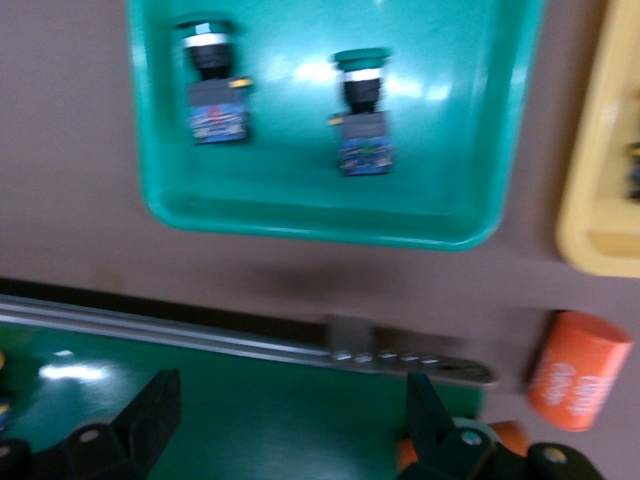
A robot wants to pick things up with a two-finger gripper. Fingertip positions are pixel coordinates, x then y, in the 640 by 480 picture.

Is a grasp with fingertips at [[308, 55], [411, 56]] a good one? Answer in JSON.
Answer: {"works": true}

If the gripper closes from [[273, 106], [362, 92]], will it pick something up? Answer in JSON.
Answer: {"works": false, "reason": "finger_hits_object"}

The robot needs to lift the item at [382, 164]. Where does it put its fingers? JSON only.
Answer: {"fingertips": [[316, 120], [400, 111]]}

